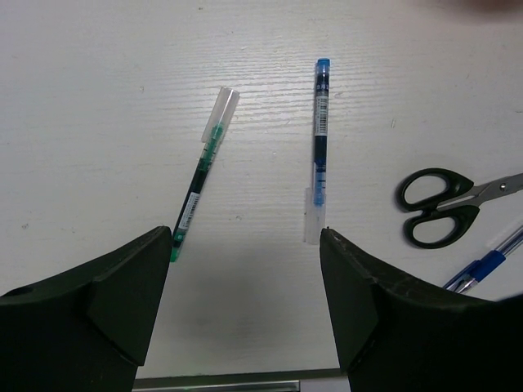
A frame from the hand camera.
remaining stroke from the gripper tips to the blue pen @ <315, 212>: 7 cm
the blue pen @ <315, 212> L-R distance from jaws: right 5 cm
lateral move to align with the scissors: right 17 cm
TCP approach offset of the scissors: 8 cm
